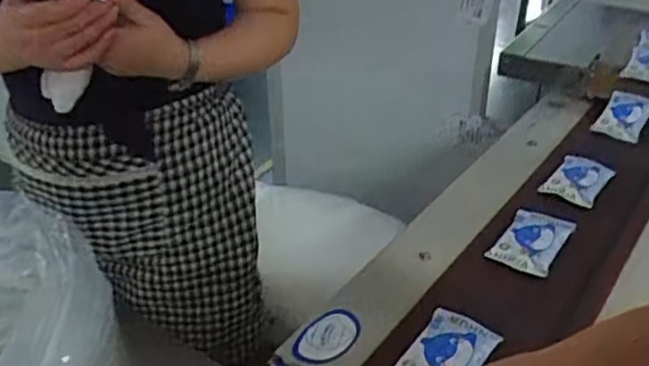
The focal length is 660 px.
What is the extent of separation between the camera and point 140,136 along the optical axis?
2.850 feet

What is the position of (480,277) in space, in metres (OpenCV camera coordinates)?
(0.220, 0.132, 0.928)

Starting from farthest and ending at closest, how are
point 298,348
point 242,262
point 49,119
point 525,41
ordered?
point 525,41
point 242,262
point 49,119
point 298,348

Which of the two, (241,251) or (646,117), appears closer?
(241,251)

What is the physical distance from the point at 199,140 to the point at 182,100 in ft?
0.22

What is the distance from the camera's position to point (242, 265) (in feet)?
3.31

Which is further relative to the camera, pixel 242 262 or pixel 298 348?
pixel 242 262

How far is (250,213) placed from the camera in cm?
99.9

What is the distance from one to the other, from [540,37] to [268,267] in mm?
887

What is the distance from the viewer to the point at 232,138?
3.156 feet

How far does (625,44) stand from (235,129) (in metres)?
1.12

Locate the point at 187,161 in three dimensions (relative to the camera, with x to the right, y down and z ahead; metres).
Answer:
(-0.189, -0.030, 0.913)

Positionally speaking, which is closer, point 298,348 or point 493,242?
point 298,348

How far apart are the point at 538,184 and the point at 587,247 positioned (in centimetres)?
18.0

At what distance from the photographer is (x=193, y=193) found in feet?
3.05

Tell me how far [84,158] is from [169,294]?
0.843 ft

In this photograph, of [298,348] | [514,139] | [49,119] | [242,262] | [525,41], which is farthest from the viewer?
[525,41]

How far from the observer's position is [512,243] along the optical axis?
38.17 inches

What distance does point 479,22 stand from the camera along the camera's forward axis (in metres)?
1.52

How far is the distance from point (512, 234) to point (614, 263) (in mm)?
147

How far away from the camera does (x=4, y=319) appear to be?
944 millimetres

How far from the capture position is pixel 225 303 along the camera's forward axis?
1.02 m

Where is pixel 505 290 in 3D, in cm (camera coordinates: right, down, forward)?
(24.7, 14.7, 90.4)
